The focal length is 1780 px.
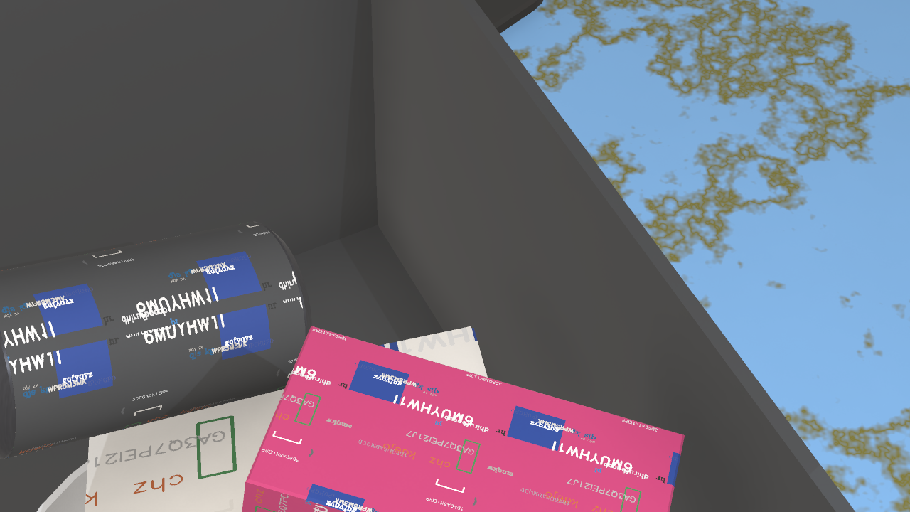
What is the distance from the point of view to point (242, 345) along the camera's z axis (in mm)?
652

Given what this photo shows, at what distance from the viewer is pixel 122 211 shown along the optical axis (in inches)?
31.10

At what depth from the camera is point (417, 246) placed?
83.3 centimetres

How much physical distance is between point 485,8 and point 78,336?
41.6cm

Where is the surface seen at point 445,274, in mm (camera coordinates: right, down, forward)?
(-4, 9, 808)

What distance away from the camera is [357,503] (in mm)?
549

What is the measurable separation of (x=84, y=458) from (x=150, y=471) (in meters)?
0.138

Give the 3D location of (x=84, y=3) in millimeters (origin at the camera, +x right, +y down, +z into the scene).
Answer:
(-144, -98, 695)

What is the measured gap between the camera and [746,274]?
0.871m

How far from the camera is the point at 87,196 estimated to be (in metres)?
0.773

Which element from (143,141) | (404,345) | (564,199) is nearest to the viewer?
(564,199)

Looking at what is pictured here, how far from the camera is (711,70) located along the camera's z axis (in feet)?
3.147

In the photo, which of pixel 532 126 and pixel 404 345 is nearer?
pixel 532 126

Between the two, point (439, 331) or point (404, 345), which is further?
point (439, 331)

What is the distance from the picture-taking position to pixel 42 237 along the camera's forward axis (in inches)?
30.62

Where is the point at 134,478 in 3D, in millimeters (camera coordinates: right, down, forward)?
(-119, 83, 665)

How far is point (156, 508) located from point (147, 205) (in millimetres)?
189

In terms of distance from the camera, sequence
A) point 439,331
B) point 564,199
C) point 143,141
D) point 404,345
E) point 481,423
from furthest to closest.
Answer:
point 439,331
point 143,141
point 404,345
point 564,199
point 481,423

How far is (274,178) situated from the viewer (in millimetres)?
822

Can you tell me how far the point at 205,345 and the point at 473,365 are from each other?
0.109 m

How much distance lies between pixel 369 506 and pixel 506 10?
0.476 m

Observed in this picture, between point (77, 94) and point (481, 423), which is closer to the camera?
point (481, 423)

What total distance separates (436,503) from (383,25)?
0.275 metres
